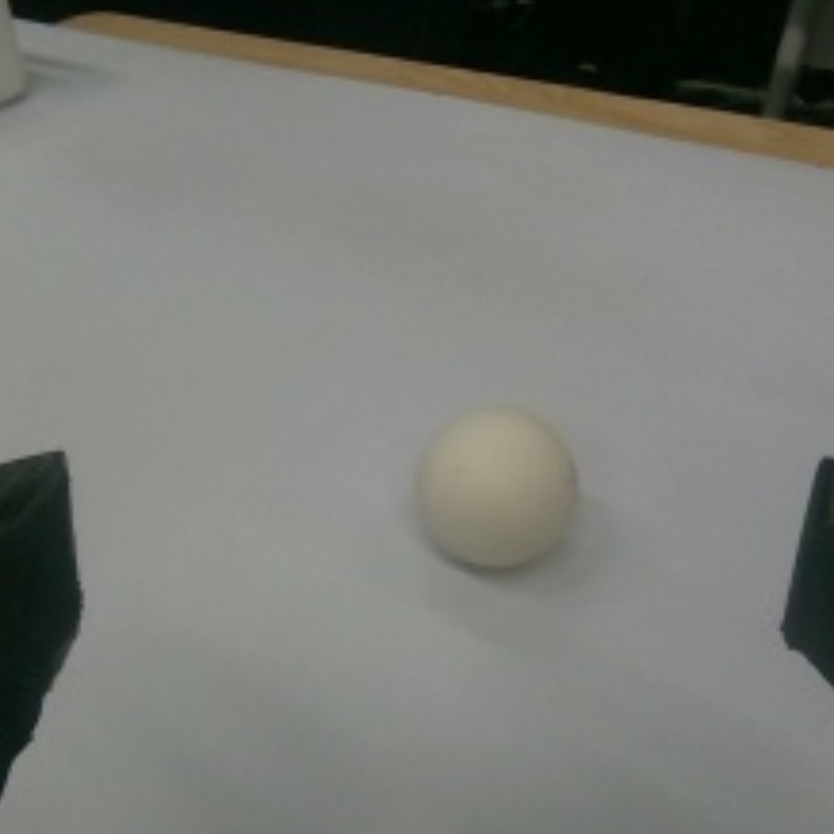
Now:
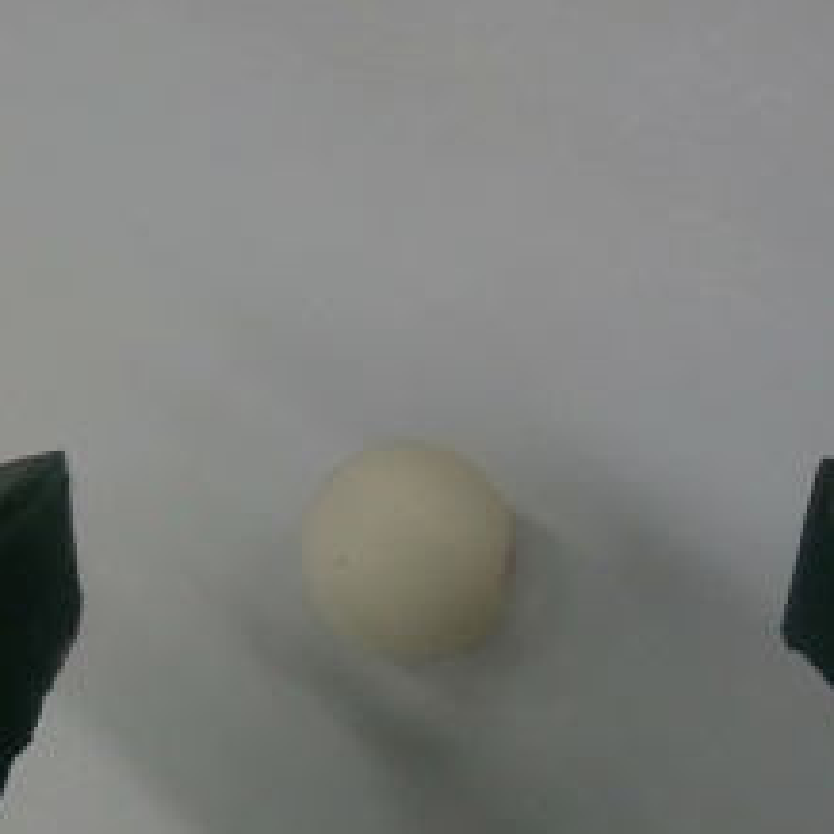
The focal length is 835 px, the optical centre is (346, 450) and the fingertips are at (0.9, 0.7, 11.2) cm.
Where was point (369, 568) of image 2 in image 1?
[478, 476]
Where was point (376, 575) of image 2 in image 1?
[483, 482]
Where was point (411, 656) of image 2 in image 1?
[491, 562]
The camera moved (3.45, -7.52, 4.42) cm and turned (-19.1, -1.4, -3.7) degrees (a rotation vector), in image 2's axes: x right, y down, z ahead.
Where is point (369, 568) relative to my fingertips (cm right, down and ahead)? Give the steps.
In image 1: (478, 476)
Lens distortion: small
Corrected for the turn = (478, 476) rotated by (19.1, 1.4, 3.7) degrees = (513, 199)
Shift in y = 199 − 568 = -369 px
Pixels from centre = 199 − 450 = -251 px
Depth = (focal length × move down − pixels from centre × move ahead) ÷ shift = (835 × (-7.52) − (-251) × 4.42) ÷ (-369) = (-6279.2 − (-1109.42)) ÷ (-369) = -5169.78 ÷ (-369) = 14.0 cm
Right of the camera = (x − centre x) × depth ÷ focal length = (369 − 346) × 14.0 ÷ 835 = 0.4 cm
Down from the camera = (y − centre y) × depth ÷ focal length = (568 − 450) × 14.0 ÷ 835 = 2.0 cm
From the fingertips = (right, down, depth) − fingertips = (0.4, 2.0, 14.0) − (0.9, 0.7, 11.2) = (-0.5, 1.3, 2.8) cm
Would the fingertips close on that exact spot? no
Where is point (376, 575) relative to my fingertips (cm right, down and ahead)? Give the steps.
In image 1: (483, 482)
Lens distortion: small
Corrected for the turn = (483, 482) rotated by (19.1, 1.4, 3.7) degrees = (517, 206)
Shift in y = 206 − 575 = -369 px
Pixels from centre = 206 − 450 = -244 px
Depth = (focal length × move down − pixels from centre × move ahead) ÷ shift = (835 × (-7.52) − (-244) × 4.42) ÷ (-369) = (-6279.2 − (-1078.48)) ÷ (-369) = -5200.72 ÷ (-369) = 14.1 cm
Right of the camera = (x − centre x) × depth ÷ focal length = (376 − 346) × 14.1 ÷ 835 = 0.5 cm
Down from the camera = (y − centre y) × depth ÷ focal length = (575 − 450) × 14.1 ÷ 835 = 2.1 cm
From the fingertips = (right, down, depth) − fingertips = (0.5, 2.1, 14.1) − (0.9, 0.7, 11.2) = (-0.4, 1.4, 2.9) cm
Would the fingertips close on that exact spot? no
